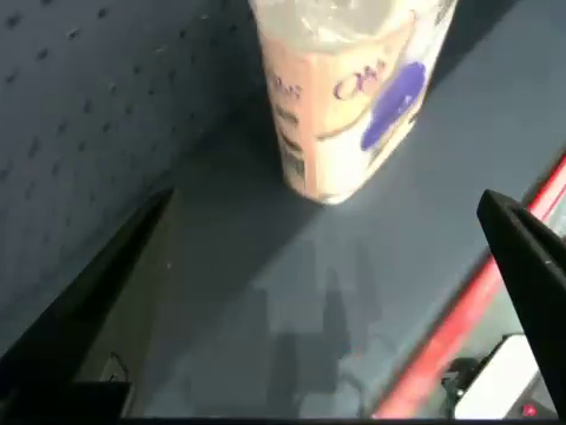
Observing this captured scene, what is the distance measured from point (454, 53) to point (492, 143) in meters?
0.128

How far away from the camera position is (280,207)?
37.8cm

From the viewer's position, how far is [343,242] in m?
0.350

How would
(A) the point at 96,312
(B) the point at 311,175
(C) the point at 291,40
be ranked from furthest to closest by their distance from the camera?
(B) the point at 311,175 → (C) the point at 291,40 → (A) the point at 96,312

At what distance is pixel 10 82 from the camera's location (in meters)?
0.278

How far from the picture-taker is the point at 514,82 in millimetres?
394

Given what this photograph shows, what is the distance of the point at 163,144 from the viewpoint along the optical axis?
0.400 m

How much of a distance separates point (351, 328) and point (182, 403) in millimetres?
149

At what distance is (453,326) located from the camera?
12.10 inches

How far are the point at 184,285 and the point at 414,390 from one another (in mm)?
215

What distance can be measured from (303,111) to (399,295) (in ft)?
0.578

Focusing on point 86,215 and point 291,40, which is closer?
point 291,40

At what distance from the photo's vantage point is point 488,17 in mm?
442

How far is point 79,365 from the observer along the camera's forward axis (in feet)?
0.230

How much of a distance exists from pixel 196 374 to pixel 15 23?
28.4cm

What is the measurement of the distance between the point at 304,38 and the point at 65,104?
0.707 ft

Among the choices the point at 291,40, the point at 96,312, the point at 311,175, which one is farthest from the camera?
the point at 311,175

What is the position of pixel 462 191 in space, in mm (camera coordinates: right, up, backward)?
(167, 19, -352)

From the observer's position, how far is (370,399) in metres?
0.289

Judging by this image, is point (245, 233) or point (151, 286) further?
point (245, 233)

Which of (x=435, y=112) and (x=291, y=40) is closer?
(x=291, y=40)

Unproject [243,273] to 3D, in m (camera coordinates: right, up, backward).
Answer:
(-0.036, -0.055, -0.355)

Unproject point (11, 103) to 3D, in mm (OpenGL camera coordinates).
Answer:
(-194, 78, -286)
